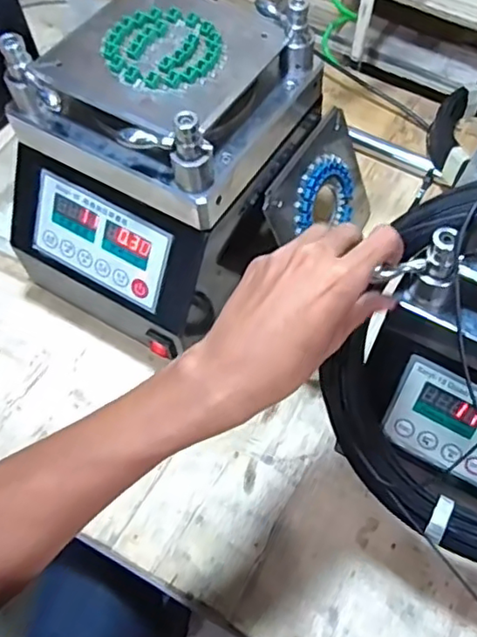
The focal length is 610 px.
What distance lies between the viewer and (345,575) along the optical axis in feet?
1.89

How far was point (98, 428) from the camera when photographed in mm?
372

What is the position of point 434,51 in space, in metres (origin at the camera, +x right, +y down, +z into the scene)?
(0.332, -0.446, 0.972)

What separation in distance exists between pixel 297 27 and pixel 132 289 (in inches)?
11.45

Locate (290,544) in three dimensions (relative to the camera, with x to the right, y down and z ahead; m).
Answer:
(0.055, 0.222, 0.598)

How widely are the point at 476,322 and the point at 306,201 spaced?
0.27m

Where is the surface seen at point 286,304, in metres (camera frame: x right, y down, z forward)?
(0.030, -0.008, 0.355)

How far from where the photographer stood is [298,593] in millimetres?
575

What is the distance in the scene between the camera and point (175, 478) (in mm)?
638

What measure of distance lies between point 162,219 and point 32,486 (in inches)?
10.61

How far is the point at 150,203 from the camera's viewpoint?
546 mm

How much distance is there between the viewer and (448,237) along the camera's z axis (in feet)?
1.30

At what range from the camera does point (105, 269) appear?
2.032ft

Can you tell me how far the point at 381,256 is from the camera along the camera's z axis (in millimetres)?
362

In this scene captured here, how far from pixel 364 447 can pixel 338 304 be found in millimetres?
174

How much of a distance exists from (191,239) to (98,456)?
0.818 feet

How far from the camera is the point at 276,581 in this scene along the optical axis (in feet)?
1.91
